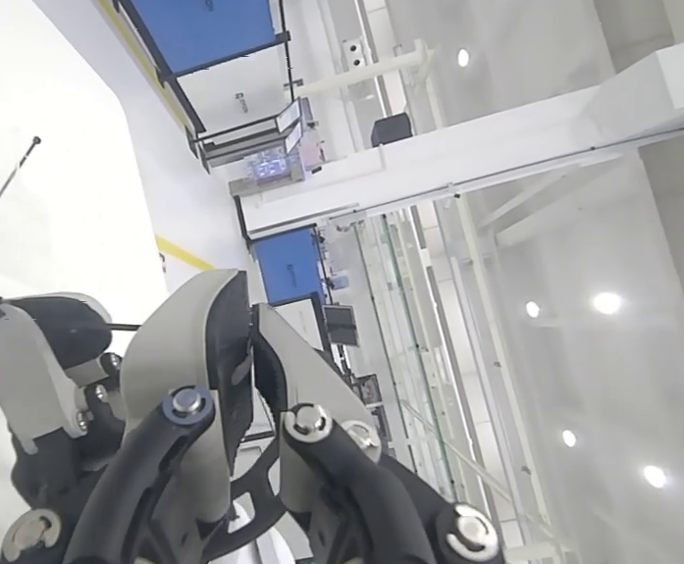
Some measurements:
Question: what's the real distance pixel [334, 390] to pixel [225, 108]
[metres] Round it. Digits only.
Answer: 3.39

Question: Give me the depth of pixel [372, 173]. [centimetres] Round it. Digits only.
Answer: 380

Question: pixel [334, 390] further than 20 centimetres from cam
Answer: No.

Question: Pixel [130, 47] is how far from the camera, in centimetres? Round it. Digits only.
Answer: 238

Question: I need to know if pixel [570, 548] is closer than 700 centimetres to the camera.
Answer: Yes.

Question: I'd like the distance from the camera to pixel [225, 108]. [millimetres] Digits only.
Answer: 3125

